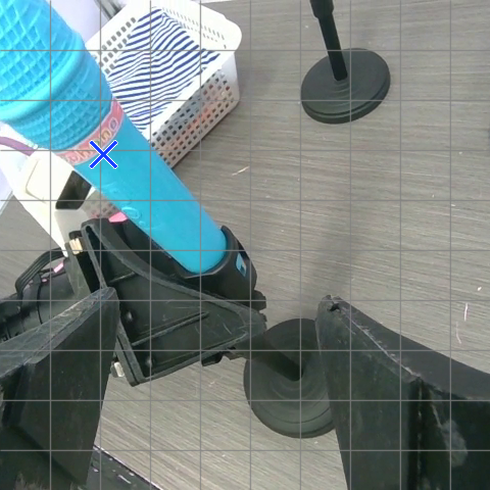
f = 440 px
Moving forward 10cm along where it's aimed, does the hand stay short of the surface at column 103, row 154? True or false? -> False
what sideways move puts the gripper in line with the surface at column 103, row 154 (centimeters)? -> 4.7cm to the left or so.
